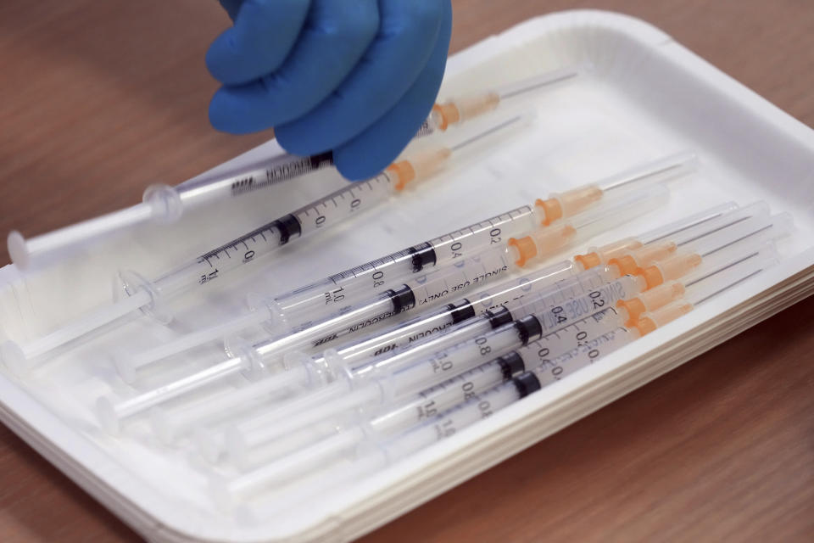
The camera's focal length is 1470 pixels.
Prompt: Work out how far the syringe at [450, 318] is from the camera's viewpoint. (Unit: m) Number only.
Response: 0.359

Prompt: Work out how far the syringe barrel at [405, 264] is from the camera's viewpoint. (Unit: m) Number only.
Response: 0.369

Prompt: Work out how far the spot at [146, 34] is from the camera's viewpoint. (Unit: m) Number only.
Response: 0.459

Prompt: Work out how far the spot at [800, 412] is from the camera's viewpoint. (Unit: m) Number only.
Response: 0.354

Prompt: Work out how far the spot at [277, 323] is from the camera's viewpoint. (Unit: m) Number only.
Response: 0.354

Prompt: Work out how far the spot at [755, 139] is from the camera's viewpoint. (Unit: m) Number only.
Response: 0.401

